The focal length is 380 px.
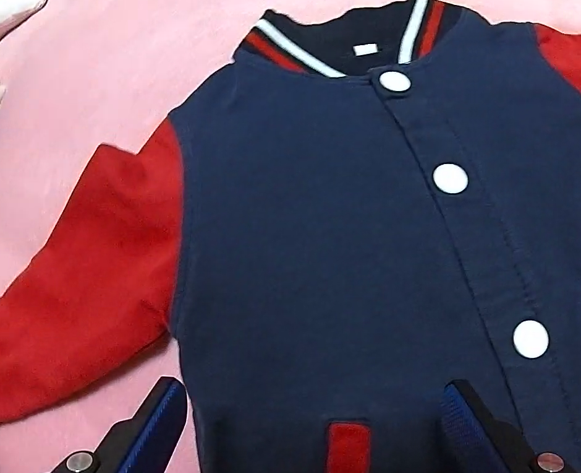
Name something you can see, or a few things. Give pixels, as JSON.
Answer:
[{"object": "jacket", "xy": [419, 246]}]

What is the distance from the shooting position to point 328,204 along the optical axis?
0.211 m

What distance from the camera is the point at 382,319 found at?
0.180 meters

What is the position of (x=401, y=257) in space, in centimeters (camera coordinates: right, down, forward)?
(5.7, 1.0, 19.0)

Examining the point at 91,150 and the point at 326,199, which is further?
the point at 91,150

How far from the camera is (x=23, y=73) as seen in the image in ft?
1.414

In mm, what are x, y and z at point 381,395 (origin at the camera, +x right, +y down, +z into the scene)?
(42, 74, 163)

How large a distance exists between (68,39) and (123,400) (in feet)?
1.659

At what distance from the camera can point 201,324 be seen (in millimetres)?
199

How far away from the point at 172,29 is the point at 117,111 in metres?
0.128

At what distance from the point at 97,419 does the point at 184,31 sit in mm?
385

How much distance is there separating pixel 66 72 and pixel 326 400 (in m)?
0.480

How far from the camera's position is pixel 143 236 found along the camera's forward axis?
23.4 centimetres

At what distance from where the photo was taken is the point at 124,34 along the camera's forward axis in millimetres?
398

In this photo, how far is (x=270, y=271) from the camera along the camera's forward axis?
0.201m

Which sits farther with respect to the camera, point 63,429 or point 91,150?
point 91,150

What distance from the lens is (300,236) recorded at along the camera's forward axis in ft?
0.676

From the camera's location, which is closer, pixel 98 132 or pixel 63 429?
pixel 63 429
